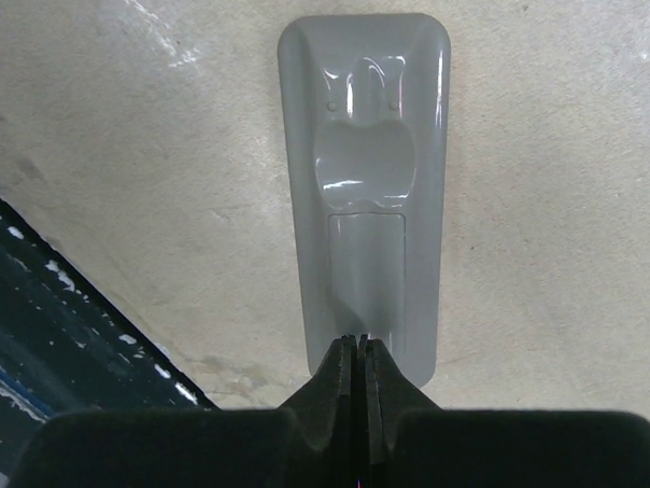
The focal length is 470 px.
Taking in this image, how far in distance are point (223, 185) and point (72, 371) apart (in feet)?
0.374

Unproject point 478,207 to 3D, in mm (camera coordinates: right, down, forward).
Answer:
(54, -13, 162)

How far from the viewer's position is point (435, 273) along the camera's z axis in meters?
0.167

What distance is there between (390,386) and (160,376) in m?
0.145

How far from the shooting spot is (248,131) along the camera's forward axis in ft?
0.527

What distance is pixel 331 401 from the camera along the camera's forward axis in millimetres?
88

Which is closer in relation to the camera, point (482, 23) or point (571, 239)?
point (482, 23)

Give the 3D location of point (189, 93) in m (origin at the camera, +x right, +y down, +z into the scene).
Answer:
(-0.044, -0.049, 0.157)

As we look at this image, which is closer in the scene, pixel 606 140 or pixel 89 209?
pixel 606 140

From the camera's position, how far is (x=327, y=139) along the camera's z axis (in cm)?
13.6

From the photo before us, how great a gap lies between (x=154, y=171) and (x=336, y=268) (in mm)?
74

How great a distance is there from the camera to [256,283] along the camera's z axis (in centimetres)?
18.6

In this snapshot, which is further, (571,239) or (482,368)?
(482,368)

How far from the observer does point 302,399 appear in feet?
0.298

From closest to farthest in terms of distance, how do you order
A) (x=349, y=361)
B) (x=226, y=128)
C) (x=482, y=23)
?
(x=349, y=361), (x=482, y=23), (x=226, y=128)

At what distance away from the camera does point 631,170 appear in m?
0.150

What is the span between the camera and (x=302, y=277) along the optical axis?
0.173 m

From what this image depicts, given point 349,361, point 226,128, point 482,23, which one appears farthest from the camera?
point 226,128

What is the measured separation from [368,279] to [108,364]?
126 millimetres

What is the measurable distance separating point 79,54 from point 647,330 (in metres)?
0.229

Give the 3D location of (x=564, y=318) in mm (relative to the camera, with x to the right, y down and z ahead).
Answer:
(95, 29, 177)

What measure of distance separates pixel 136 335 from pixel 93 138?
83 mm

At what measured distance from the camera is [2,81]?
0.536ft
